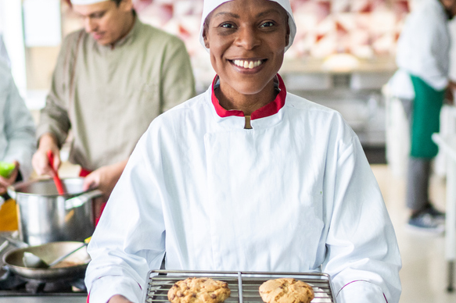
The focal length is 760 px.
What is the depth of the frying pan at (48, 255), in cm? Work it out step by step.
Endpoints: (5, 264), (90, 257)
True span: about 22.7 cm
Span in the image = sqrt((90 - 5)^2 + (264 - 257)^2) = 85 px
Depth = focal length * true span / span in the image = 760 * 22.7 / 85 = 203.0 cm
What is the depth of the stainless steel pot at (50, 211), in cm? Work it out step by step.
Endpoints: (11, 196), (104, 196)
True span: about 26.2 cm
Span in the image = 104 - 11 = 93 px
Depth = focal length * true span / span in the image = 760 * 26.2 / 93 = 214.1 cm
